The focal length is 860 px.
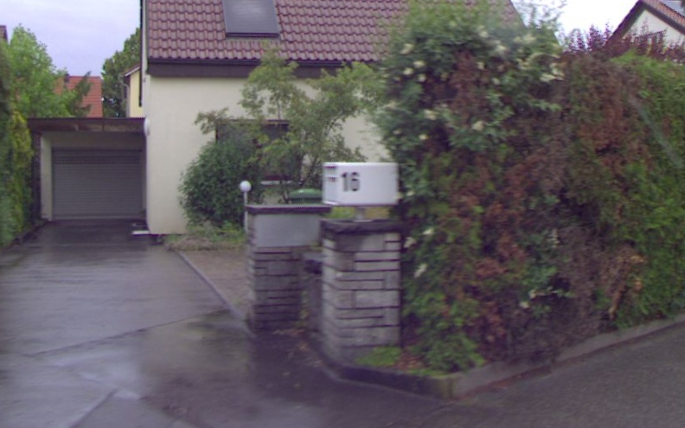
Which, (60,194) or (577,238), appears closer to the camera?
(577,238)

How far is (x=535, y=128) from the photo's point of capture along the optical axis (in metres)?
5.45

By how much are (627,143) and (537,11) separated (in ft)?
3.97

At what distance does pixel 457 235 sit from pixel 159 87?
13728mm

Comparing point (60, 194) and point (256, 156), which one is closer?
point (256, 156)

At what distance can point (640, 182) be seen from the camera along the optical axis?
6.30m

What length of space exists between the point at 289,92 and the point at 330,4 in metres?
3.25

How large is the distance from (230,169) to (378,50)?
424 inches

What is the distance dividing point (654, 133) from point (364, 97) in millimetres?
2227

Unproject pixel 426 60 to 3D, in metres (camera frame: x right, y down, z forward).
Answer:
(0.52, -0.94, 5.40)

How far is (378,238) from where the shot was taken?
5656mm

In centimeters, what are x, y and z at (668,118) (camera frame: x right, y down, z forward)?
(241, -70, 658)

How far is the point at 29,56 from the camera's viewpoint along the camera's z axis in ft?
101

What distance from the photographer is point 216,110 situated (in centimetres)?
1785

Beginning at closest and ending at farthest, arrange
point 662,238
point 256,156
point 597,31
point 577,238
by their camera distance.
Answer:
point 577,238
point 662,238
point 597,31
point 256,156

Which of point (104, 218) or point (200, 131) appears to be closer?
point (200, 131)

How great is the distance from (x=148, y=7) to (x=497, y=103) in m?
15.0

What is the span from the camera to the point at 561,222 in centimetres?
670

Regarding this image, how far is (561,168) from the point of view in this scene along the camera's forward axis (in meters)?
5.60

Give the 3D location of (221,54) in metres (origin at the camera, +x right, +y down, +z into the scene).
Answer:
(-2.58, -3.28, 17.97)

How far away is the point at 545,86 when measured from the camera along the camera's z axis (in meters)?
5.47

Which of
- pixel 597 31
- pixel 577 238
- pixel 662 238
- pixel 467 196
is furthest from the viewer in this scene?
pixel 597 31

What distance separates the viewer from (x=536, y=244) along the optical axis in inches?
241
